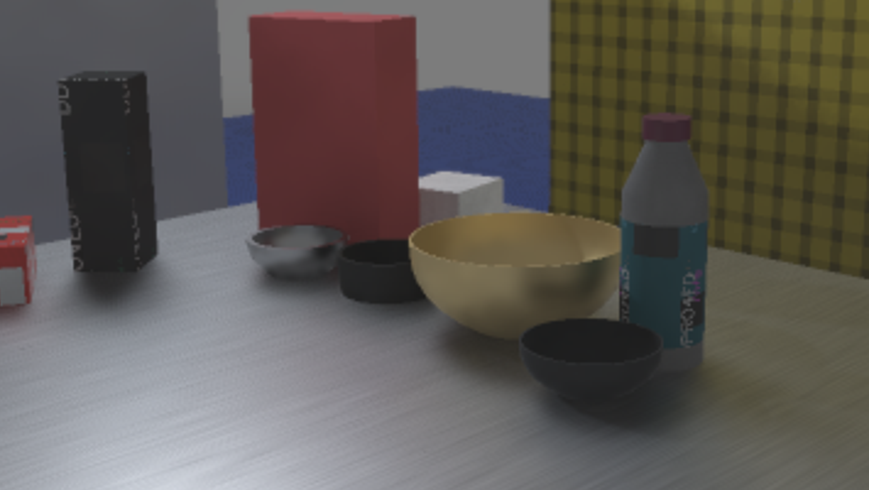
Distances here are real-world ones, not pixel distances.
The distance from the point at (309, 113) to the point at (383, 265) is 7.0 inches.
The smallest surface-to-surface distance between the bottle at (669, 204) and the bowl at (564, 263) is 0.4 inches.
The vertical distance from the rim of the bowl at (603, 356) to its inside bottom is 1.0 inches.
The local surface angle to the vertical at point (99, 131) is 0 deg.
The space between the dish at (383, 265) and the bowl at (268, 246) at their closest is 0.5 inches.
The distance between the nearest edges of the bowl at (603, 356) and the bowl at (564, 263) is 0.7 inches.
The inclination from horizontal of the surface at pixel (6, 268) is 90 deg.
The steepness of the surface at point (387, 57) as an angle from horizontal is 90 deg.
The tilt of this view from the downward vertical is 75 deg.
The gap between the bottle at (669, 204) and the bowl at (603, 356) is 0.2 inches.
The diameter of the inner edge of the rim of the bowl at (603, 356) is 3.3 inches.
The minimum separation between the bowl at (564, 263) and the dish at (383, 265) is 0.8 inches.
